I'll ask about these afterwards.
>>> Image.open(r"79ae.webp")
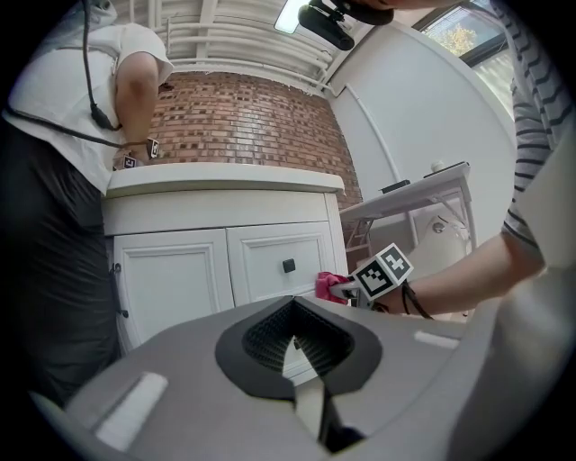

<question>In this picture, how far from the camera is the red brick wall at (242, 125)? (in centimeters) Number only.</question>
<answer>90.1</answer>
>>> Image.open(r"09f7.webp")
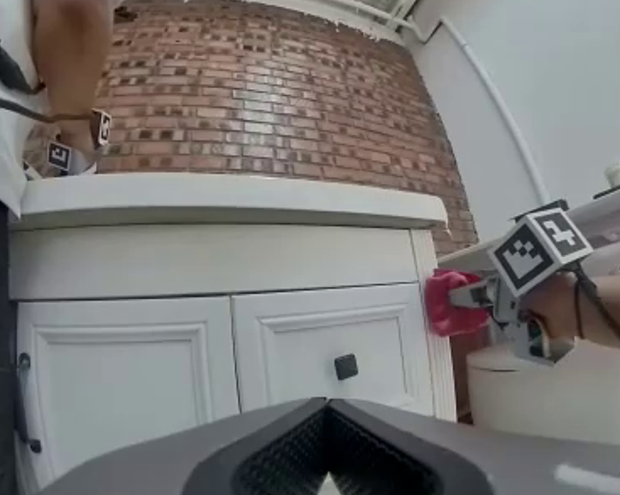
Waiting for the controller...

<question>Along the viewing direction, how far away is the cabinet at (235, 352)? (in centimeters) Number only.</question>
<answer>29.3</answer>
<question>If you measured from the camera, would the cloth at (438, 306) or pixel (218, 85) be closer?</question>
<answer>cloth at (438, 306)</answer>
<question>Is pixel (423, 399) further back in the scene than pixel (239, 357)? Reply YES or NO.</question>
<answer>YES</answer>
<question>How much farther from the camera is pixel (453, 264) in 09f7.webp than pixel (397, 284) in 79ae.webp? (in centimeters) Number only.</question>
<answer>54.9</answer>
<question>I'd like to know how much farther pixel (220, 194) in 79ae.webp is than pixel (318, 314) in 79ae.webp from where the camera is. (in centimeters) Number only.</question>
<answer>23.7</answer>
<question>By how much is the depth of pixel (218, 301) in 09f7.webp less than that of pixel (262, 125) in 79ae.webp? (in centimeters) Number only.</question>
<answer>66.6</answer>
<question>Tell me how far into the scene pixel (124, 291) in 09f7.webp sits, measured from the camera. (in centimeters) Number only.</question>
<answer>27.7</answer>
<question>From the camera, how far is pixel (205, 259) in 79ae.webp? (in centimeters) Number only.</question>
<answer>27.2</answer>
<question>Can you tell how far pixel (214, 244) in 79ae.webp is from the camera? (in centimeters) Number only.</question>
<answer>28.5</answer>
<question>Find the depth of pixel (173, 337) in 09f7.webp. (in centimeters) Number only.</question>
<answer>27.8</answer>
